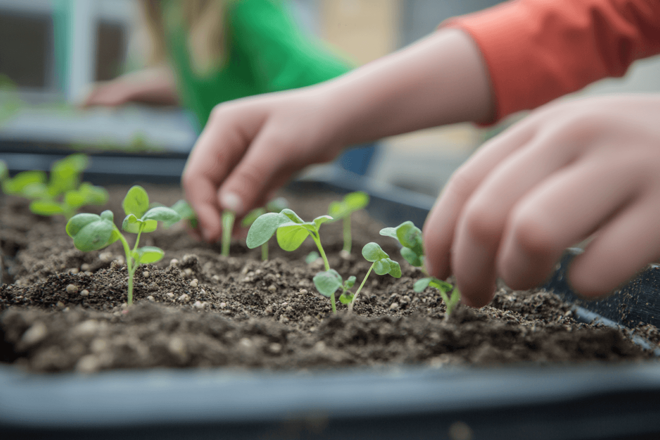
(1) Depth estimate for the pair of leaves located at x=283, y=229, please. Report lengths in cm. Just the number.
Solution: 23.8
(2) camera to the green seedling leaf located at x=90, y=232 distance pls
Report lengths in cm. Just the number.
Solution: 22.4
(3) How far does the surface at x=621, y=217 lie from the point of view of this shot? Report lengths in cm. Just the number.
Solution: 17.5
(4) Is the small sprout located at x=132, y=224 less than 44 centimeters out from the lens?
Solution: Yes.
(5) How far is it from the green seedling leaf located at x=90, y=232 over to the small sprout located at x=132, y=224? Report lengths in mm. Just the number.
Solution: 32
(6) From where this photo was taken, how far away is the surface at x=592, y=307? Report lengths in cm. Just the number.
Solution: 26.5
